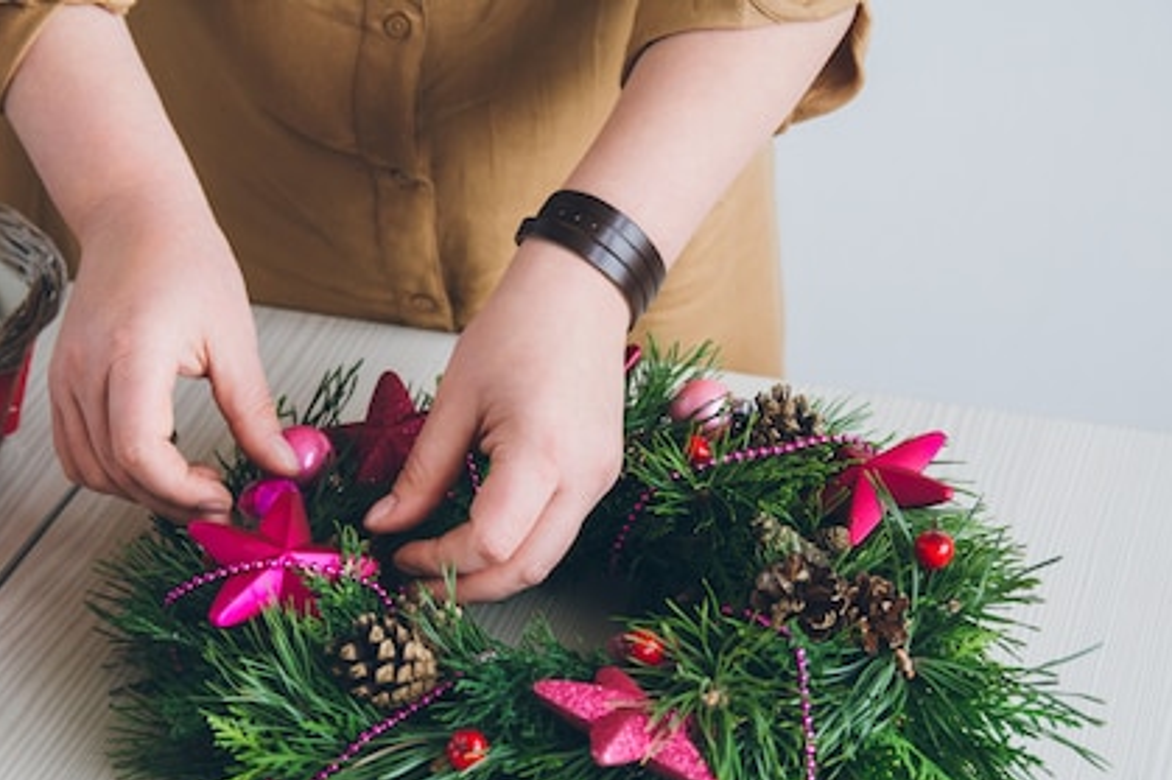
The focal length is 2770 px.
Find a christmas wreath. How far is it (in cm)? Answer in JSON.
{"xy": [622, 745], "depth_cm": 106.2}
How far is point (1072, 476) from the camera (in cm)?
132.1
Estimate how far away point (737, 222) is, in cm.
149.3
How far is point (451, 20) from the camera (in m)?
1.347
